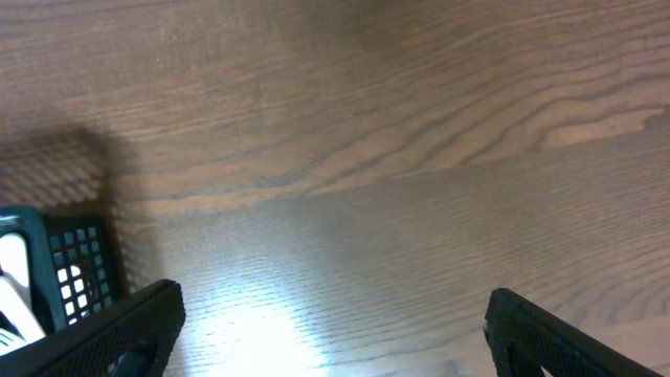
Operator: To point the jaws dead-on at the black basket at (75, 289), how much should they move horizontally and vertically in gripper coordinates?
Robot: left: 192mm / down: 103mm
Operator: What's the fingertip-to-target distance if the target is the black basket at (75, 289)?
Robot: 250mm
